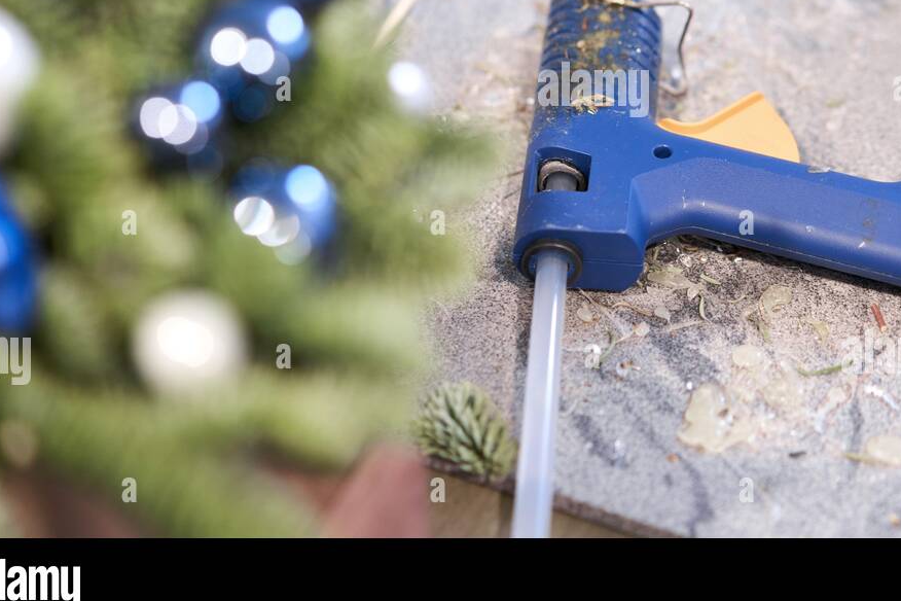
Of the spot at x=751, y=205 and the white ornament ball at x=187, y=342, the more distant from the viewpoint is the spot at x=751, y=205.
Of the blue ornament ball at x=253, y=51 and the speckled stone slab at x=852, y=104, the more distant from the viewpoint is the speckled stone slab.
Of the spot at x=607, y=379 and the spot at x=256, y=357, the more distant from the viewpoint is the spot at x=607, y=379.
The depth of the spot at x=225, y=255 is 55.4cm.
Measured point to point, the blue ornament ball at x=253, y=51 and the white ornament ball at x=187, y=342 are 9.5cm apart.
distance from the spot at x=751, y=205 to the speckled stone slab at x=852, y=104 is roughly 11.1cm
